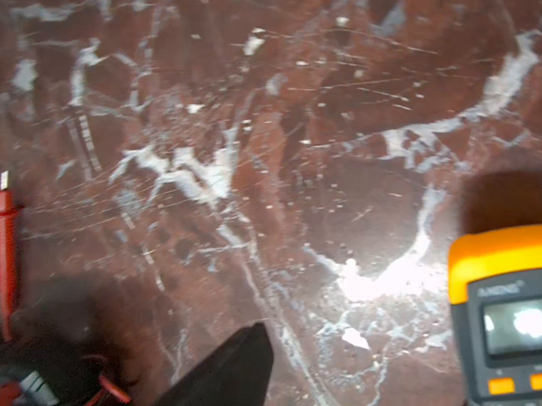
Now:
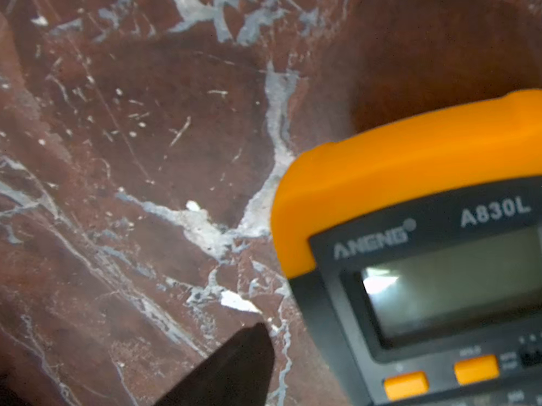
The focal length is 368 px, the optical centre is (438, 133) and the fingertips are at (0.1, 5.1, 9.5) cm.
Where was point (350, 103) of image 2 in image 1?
[472, 213]
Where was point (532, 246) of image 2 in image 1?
out of view
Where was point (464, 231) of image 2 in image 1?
out of view
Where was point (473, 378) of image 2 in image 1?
[541, 386]
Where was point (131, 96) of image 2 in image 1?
[340, 188]
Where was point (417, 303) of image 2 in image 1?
[515, 332]
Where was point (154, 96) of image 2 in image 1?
[354, 191]
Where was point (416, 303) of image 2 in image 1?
[514, 332]
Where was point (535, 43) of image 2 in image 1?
out of view
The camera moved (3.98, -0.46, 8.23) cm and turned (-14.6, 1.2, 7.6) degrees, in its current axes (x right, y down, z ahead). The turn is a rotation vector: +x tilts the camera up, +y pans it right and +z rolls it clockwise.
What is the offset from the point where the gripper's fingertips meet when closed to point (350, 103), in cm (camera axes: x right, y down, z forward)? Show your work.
Same point in image 1: (472, 213)
Lens distortion: small
Corrected for the turn = (472, 213) rotated by (14.6, -1.2, -7.6) degrees = (467, 114)
Disparity in x = 467 − 350 = 117 px
Pixels from centre = 467 − 438 = 29 px
Depth = (focal length × move right − pixels from centre × move ahead) / disparity = (368 × 3.98 − 29 × 8.23) / 117 = (1464.64 − 238.67) / 117 = 1225.97 / 117 = 10.5 cm
Right of the camera = (x − centre x) × depth / focal length = (350 − 438) × 10.5 / 368 = -2.5 cm
Down from the camera = (y − centre y) × depth / focal length = (103 − 133) × 10.5 / 368 = -0.9 cm
Offset = (right, down, depth) − fingertips = (-2.5, -0.9, 10.5) − (0.1, 5.1, 9.5) = (-2.6, -6.0, 1.0) cm
Would closing now pinch that exact spot? no
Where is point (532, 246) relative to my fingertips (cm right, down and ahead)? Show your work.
Same point in image 1: out of view, so can't triangulate
Depth ≈ 7.8 cm
Right of the camera ≈ 2.0 cm
Down from the camera ≈ 2.2 cm
Offset = (right, down, depth) − fingertips = (2.0, 2.2, 7.8) − (0.1, 5.1, 9.5) = (1.9, -2.9, -1.7) cm
Would closing now pinch that exact spot? no
